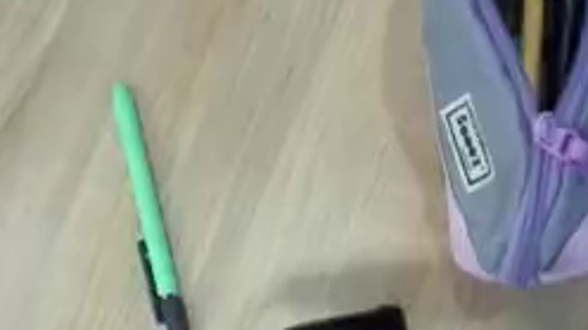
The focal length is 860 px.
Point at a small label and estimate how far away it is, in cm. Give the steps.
Location: (465, 138)
Endpoints: (454, 104), (480, 183)
Apparent span = sqrt((480 - 454)^2 + (183 - 104)^2) = 83 px
Actual span ≈ 3.7 cm
Distance from the camera = focal length * actual span / apparent span = 860 * 3.7 / 83 = 38.3 cm
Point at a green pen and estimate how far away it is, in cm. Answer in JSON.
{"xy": [155, 250], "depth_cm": 43.1}
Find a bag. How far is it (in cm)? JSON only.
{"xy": [539, 165], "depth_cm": 34.3}
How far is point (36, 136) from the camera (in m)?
0.451
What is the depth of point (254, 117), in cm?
44.3
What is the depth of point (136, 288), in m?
0.439
